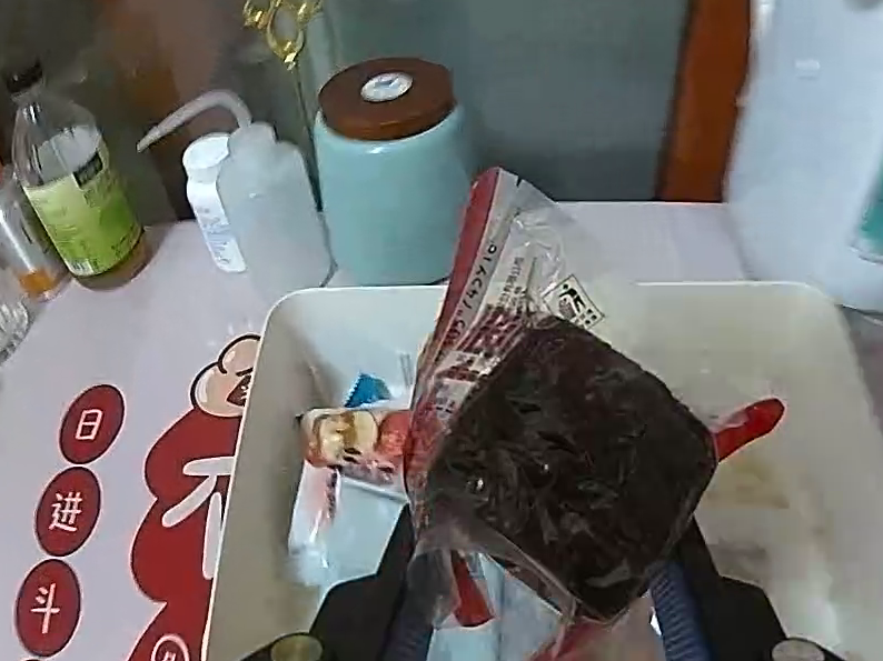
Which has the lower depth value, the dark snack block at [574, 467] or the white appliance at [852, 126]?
The dark snack block.
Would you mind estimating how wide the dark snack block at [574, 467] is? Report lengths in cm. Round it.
Roughly 4 centimetres.
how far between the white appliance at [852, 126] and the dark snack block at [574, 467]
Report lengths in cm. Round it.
Roughly 29 centimetres.
